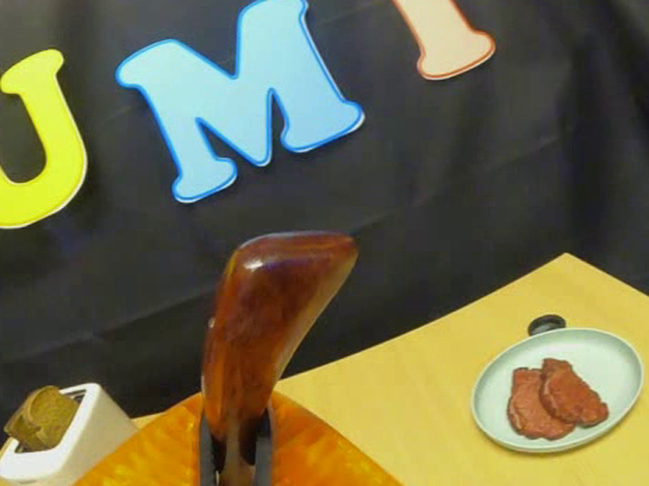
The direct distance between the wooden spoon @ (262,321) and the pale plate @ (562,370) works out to fifty-two centimetres.
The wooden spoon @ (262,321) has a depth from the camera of ten centimetres.
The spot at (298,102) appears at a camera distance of seventy-four centimetres.
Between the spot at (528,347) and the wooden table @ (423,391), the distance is sixteen centimetres.
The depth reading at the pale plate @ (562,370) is forty-eight centimetres.
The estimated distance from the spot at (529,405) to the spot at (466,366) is fifteen centimetres.
